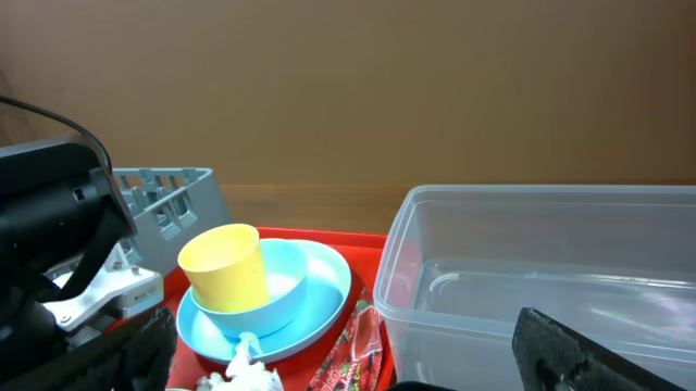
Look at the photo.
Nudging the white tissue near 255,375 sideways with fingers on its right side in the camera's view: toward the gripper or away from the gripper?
Away from the gripper

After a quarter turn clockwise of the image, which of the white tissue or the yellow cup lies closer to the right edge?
The yellow cup

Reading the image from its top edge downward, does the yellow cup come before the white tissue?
Yes

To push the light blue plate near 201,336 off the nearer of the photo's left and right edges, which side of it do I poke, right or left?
Right

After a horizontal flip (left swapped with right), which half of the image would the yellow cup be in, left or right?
Right

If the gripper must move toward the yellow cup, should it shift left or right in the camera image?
Left

